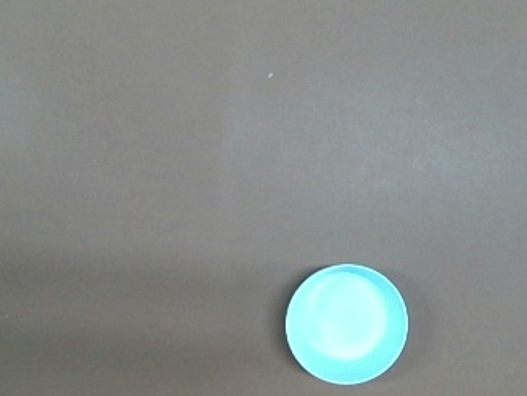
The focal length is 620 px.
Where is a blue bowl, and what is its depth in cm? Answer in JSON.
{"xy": [346, 320], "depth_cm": 63.2}
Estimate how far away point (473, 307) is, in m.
0.638
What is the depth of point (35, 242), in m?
0.640
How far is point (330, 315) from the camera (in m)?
0.632
